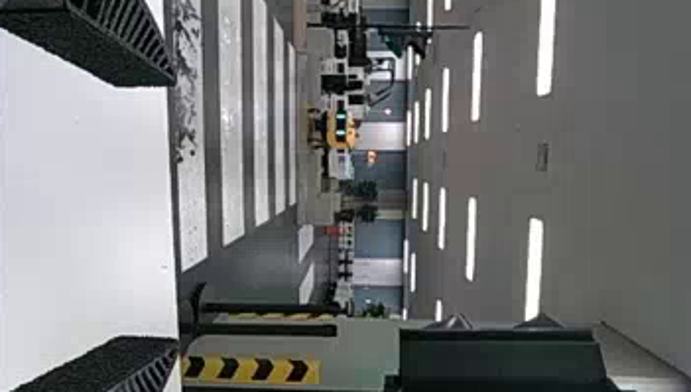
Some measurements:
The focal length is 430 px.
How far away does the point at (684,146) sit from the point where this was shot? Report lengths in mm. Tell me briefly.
The point at (684,146) sits 2260 mm from the camera.
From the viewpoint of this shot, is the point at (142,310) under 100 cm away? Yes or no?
yes
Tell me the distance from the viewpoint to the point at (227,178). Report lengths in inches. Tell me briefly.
The point at (227,178) is at a depth of 126.0 in.
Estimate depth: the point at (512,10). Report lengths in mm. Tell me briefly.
The point at (512,10) sits 4927 mm from the camera.
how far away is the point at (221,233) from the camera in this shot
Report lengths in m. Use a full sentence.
The z-distance from the camera to the point at (221,233) is 3.065 m.
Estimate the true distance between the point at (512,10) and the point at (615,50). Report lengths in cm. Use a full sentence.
The actual distance between the point at (512,10) and the point at (615,50) is close to 231.2 cm.
